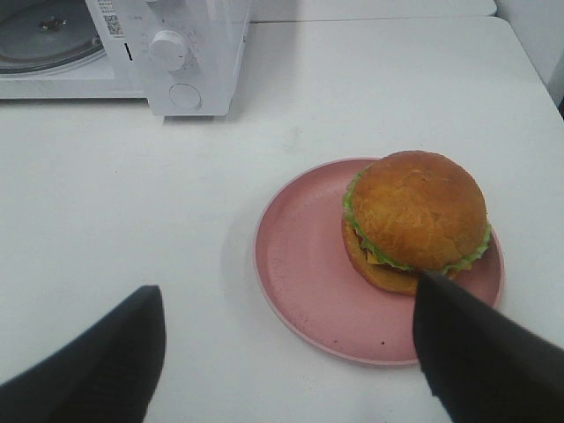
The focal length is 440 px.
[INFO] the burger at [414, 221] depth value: 0.32 metres
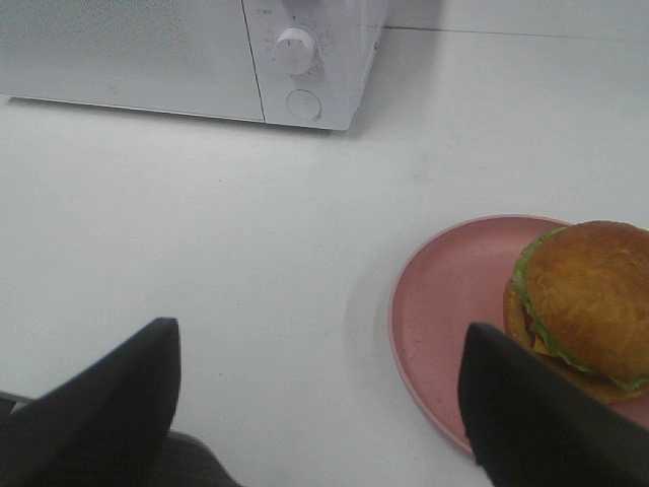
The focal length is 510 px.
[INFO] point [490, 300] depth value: 0.40 metres
